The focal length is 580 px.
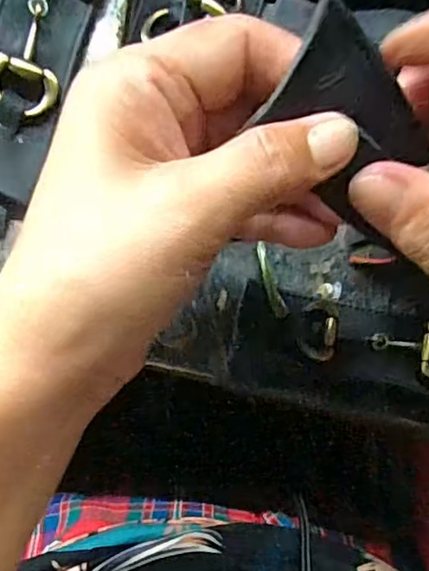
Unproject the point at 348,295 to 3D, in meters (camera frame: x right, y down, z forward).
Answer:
(0.058, 0.008, 0.272)

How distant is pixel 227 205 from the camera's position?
6.36 inches

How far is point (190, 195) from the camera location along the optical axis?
0.524 feet

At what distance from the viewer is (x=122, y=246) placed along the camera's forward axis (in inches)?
6.07

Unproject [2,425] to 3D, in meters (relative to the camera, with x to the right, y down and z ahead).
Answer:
(-0.064, 0.042, 0.163)

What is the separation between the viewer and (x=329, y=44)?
0.574 ft

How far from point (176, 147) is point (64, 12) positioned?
11.5 centimetres

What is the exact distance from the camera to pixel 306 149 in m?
0.175

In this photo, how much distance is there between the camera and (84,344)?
158 mm

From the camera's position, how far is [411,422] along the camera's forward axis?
0.877 ft

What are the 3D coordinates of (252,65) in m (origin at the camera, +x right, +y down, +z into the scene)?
(0.009, -0.057, 0.182)

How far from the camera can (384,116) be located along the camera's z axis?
188 millimetres

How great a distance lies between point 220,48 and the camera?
17.6 centimetres
